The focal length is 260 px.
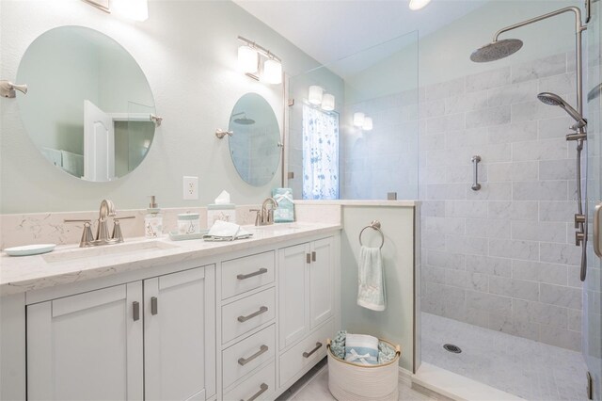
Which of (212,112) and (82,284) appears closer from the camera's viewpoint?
(82,284)

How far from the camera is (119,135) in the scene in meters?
1.27

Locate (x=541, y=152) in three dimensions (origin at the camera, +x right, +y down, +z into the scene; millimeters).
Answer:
(1894, -374, 2037)

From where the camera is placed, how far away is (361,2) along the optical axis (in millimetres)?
2000

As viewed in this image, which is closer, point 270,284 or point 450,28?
point 270,284

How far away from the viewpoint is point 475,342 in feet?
6.68

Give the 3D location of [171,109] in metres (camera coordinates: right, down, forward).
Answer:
(-0.73, -0.52, 1.47)

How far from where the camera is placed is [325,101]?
2.20 metres

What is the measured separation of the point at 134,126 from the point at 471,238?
8.96 feet

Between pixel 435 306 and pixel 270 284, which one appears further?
pixel 435 306

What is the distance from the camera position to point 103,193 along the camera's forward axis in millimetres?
1218

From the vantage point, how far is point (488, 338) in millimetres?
2102

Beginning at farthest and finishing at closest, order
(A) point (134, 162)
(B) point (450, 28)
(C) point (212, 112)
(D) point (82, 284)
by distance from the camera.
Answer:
1. (B) point (450, 28)
2. (C) point (212, 112)
3. (A) point (134, 162)
4. (D) point (82, 284)

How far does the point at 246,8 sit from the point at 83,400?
229cm

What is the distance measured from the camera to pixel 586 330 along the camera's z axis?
4.63 feet

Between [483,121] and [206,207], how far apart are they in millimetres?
2434

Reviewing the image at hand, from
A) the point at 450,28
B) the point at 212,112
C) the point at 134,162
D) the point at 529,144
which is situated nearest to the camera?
the point at 134,162

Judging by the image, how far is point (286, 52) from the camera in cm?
227

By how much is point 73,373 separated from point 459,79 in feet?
10.4

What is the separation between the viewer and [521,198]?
2121 millimetres

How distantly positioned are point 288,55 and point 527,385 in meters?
2.89

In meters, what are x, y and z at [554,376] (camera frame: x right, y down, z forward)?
(1.59, 1.10, 1.62)

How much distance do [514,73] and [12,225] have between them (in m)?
3.31
